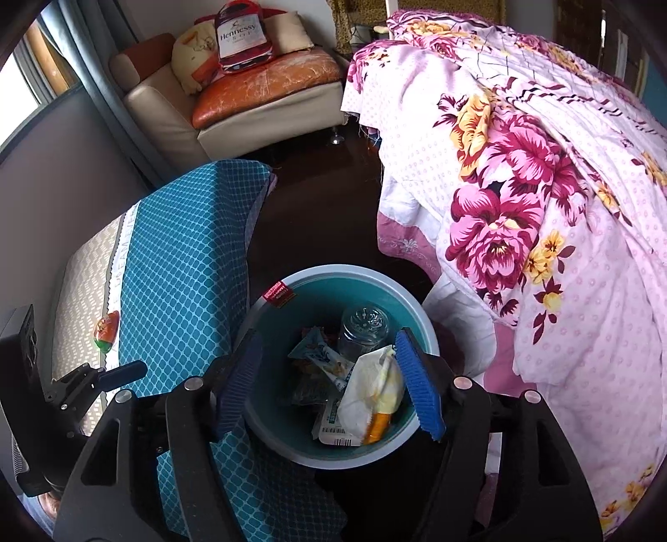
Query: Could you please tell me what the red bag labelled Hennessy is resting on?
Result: It is resting on the sofa in the background.
Query: How far away from the viewer does the teal bin at <392, 284> sit? Roughly is fine. Spell it out.
Result: Twenty-nine centimetres
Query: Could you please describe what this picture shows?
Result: A black gripper with blue fingertips reaches down in a room with a round bin holding assorted items, a bed with floral bedding, a blue patterned cloth and a beige sofa.
